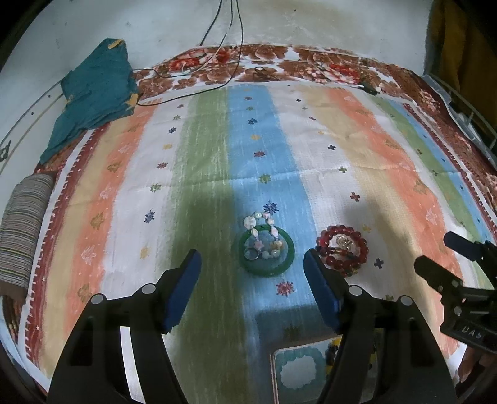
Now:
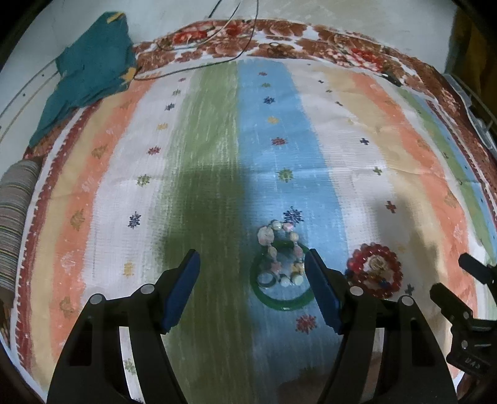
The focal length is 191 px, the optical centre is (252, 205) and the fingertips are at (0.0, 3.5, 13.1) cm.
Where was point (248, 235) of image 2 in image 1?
[236, 222]
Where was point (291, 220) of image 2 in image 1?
[269, 211]
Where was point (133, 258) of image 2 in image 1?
[148, 244]
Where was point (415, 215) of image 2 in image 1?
[380, 202]
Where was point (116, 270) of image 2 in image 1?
[134, 255]
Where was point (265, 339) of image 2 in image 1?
[253, 301]
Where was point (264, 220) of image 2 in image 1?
[248, 211]
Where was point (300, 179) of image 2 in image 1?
[275, 181]
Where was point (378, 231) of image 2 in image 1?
[343, 215]
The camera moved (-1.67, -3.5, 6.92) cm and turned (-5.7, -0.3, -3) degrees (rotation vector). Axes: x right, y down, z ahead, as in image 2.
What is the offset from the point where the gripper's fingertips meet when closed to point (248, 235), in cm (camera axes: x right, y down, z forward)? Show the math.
Match in image 1: (236, 222)
Lens distortion: small
Corrected for the turn = (236, 222) rotated by (5.7, 0.3, 3) degrees = (237, 202)
Shift in y = 202 − 235 = -33 px
Pixels from centre = 202 − 205 = -3 px
Depth = (focal length × move down − pixels from centre × move ahead) ÷ shift = (191 × (-3.5) − (-3) × 6.92) ÷ (-33) = (-668.5 − (-20.76)) ÷ (-33) = -647.74 ÷ (-33) = 19.6 cm
Right of the camera = (x − centre x) × depth ÷ focal length = (248 − 252) × 19.6 ÷ 191 = -0.4 cm
Down from the camera = (y − centre y) × depth ÷ focal length = (235 − 205) × 19.6 ÷ 191 = 3.1 cm
Offset = (right, down, depth) − fingertips = (-0.4, 3.1, 19.6) − (0.0, 3.5, 13.1) = (-0.4, -0.4, 6.5) cm
Between the fingers? no
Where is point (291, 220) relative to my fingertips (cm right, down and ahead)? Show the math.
Match in image 1: (269, 211)
Lens distortion: small
Corrected for the turn = (269, 211) rotated by (5.7, 0.3, 3) degrees = (270, 193)
Shift in y = 193 − 220 = -27 px
Pixels from centre = 193 − 205 = -12 px
Depth = (focal length × move down − pixels from centre × move ahead) ÷ shift = (191 × (-3.5) − (-12) × 6.92) ÷ (-27) = (-668.5 − (-83.04)) ÷ (-27) = -585.46 ÷ (-27) = 21.7 cm
Right of the camera ≈ 4.6 cm
Down from the camera ≈ 1.8 cm
Offset = (right, down, depth) − fingertips = (4.6, 1.8, 21.7) − (0.0, 3.5, 13.1) = (4.6, -1.7, 8.6) cm
Between the fingers? no
